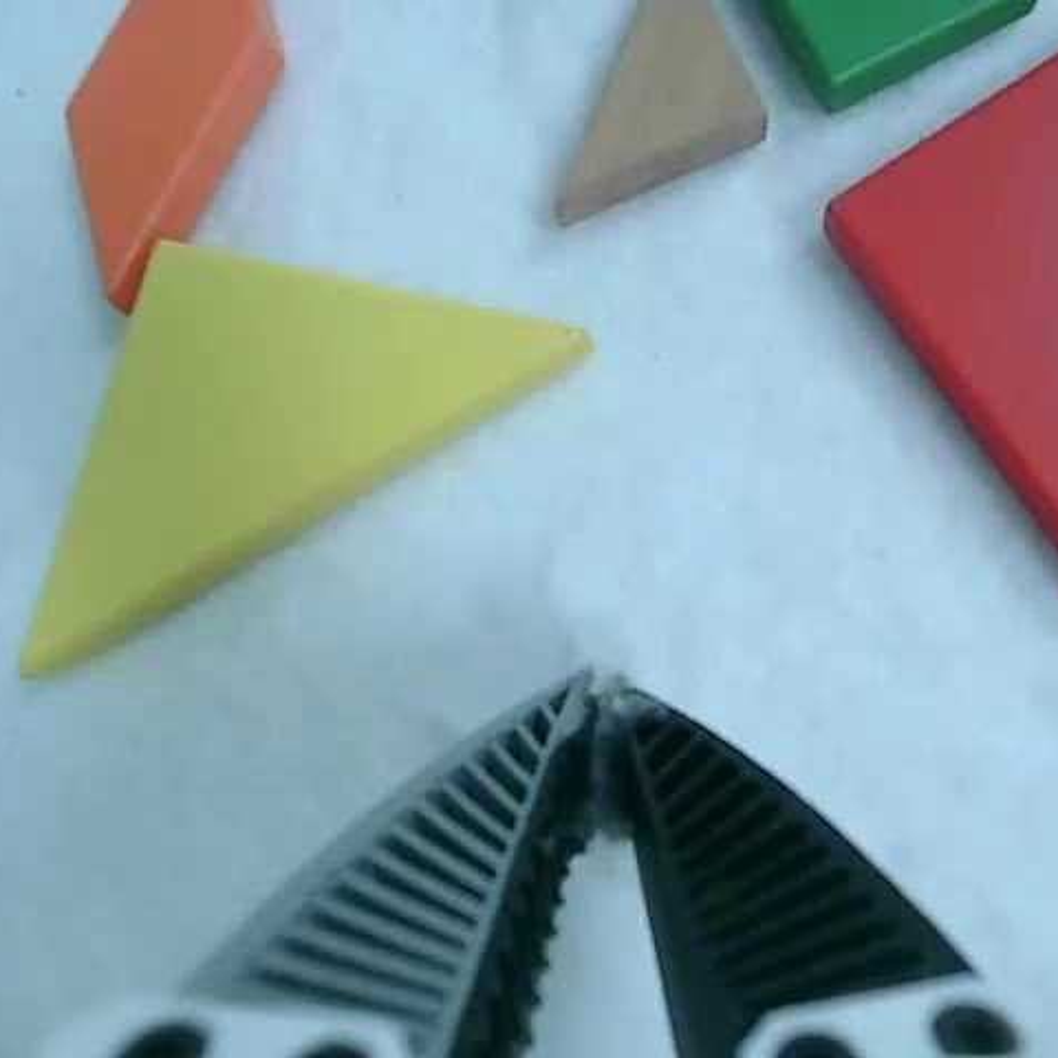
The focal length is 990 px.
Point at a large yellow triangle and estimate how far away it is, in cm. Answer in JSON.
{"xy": [261, 441], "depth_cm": 13.6}
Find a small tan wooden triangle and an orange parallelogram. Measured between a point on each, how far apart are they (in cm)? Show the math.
Small tan wooden triangle: at (666, 113), depth ≈ 13.7 cm
Orange parallelogram: at (173, 122), depth ≈ 14.6 cm
Difference across the image ≈ 7.2 cm
Depth difference = 14.6 - 13.7 = 0.9 cm
Straight-line distance = √(difference across the image² + depth difference²) = √(7.2² + 0.9²) = 7.3 cm
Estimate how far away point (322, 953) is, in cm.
8.3
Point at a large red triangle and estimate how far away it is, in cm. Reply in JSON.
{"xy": [1052, 289], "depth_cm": 13.0}
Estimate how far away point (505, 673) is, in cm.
13.7
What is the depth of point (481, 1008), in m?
0.081
